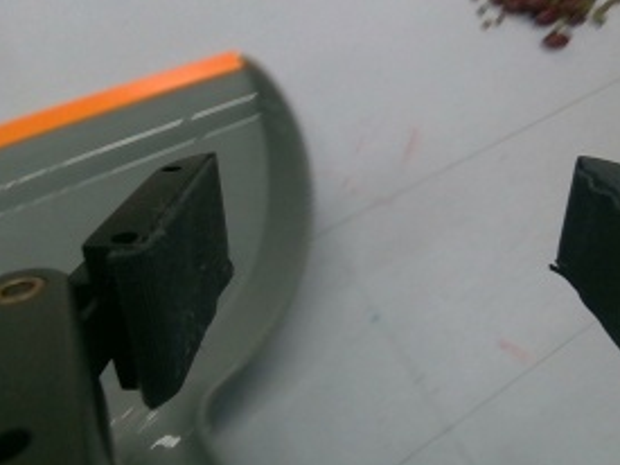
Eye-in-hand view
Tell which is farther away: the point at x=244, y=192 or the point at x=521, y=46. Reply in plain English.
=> The point at x=521, y=46 is the farther one.
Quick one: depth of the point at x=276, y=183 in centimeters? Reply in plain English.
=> The depth is 21.7cm.
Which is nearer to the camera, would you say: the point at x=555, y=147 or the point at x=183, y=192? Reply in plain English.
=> The point at x=183, y=192 is in front.
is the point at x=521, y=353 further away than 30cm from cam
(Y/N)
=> N.
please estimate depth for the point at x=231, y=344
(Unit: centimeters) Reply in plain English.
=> Somewhere near 18.8cm.
